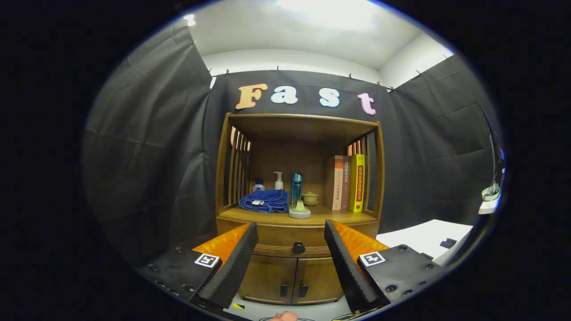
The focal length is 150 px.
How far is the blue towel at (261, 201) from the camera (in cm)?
63.4
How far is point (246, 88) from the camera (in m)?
1.28
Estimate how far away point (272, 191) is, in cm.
64.9
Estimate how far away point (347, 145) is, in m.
0.83
